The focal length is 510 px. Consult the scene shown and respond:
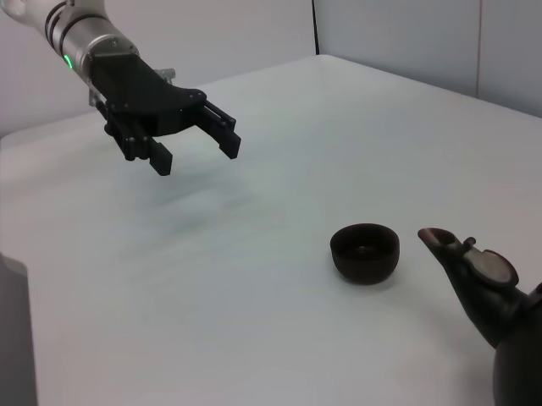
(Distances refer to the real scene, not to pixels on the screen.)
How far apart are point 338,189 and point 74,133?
0.457 m

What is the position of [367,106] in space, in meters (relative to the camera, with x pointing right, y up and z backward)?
(0.127, 0.137, -0.724)

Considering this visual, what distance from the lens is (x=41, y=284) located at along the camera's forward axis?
442 millimetres

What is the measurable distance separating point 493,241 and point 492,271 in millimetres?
187

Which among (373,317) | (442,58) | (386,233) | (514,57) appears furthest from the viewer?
(442,58)

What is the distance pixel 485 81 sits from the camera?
68.8cm

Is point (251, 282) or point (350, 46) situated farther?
point (350, 46)

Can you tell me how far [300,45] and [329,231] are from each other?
0.619m

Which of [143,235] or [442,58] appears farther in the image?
[442,58]

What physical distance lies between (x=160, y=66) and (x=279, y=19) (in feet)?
0.776

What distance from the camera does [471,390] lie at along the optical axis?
298 mm

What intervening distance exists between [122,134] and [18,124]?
503 millimetres

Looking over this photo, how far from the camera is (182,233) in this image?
48.6cm

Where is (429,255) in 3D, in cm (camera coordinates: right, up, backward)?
(12.2, -4.1, -41.2)

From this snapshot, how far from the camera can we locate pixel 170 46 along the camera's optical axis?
34.49 inches

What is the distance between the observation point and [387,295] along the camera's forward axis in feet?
1.235

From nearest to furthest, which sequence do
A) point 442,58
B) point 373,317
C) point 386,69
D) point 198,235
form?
1. point 373,317
2. point 198,235
3. point 442,58
4. point 386,69

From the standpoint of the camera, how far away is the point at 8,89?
2.649 ft

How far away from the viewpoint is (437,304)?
14.26 inches

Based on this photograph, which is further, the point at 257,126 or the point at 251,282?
the point at 257,126

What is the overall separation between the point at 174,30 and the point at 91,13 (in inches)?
15.43

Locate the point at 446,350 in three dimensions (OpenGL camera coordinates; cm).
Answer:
(10.7, -9.2, -32.5)

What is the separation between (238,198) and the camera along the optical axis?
53.4 centimetres
